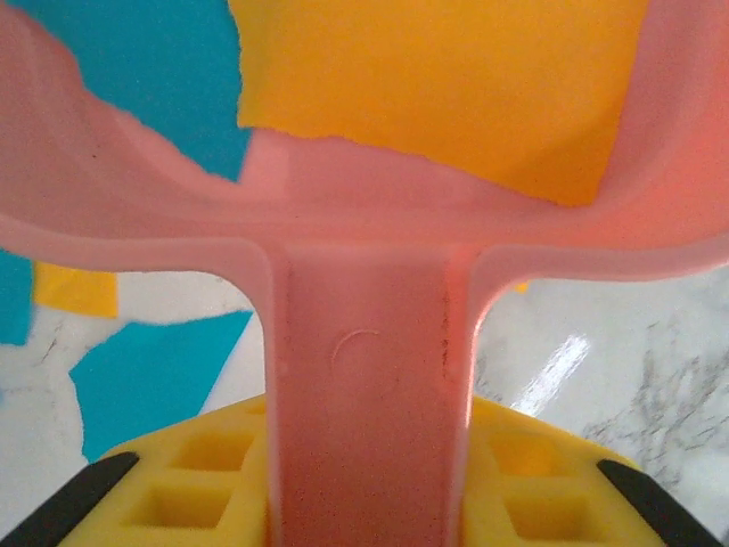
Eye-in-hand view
more distant: point x=128, y=437 or point x=581, y=315:
Point x=581, y=315.
point x=49, y=161 camera depth:
7.1 centimetres.
point x=573, y=530 depth:
5.8 centimetres.
which farther point x=198, y=33 or point x=145, y=397:
Point x=145, y=397.
point x=565, y=407 z-depth:
24.8 centimetres.
